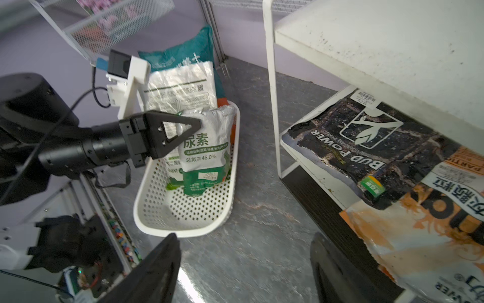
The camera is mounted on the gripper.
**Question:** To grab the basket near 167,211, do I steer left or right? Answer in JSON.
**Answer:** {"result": "left"}

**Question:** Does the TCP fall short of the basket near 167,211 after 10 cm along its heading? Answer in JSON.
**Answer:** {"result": true}

